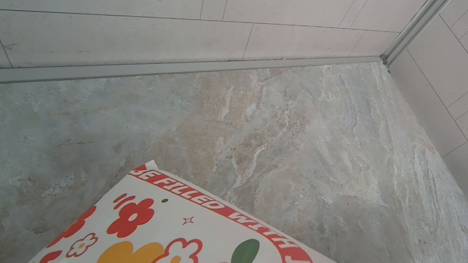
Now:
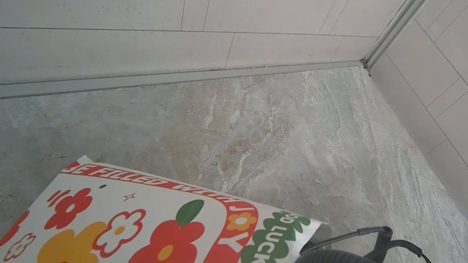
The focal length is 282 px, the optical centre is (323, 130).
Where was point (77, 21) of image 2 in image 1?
[98, 6]
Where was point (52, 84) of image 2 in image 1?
[73, 69]
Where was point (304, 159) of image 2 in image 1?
[319, 156]
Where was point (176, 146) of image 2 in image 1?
[191, 136]
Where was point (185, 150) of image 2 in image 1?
[200, 141]
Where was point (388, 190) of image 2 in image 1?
[403, 191]
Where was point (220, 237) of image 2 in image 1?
moved
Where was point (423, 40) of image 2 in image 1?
[447, 37]
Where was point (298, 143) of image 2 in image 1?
[314, 139]
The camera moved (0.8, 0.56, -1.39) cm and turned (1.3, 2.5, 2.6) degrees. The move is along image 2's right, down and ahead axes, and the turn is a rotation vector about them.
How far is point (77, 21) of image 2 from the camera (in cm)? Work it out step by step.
Match in image 1: (98, 6)
Lens distortion: small, but non-square pixels can throw off triangulation
Depth by eye ≈ 37.3 cm
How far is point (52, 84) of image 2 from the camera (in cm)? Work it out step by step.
Match in image 1: (73, 69)
Lens distortion: small
Corrected for the turn = (73, 69) rotated by (-1.3, -2.5, -2.6) degrees = (49, 85)
Disparity in x = 49 − 52 = -3 px, too small to triangulate
Depth by eye ≈ 39.6 cm
